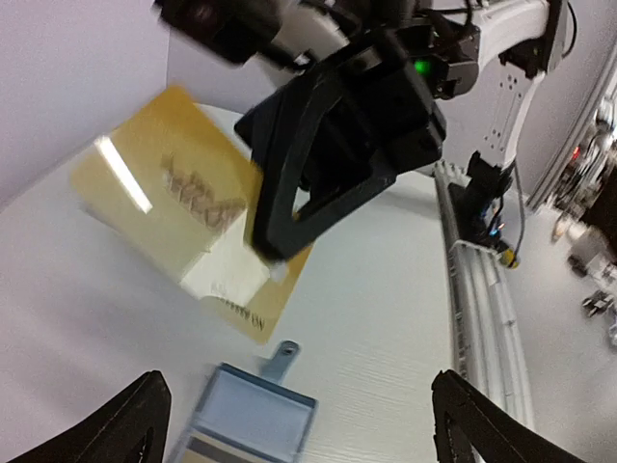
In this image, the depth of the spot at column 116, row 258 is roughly 390 millimetres.
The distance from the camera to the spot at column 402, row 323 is 393 millimetres.
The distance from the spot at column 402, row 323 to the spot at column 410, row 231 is 192 millimetres.
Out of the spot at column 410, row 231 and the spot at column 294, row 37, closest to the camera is the spot at column 294, row 37.
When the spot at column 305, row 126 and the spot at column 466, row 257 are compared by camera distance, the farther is the spot at column 466, row 257.
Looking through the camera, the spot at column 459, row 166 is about 752 millimetres away.
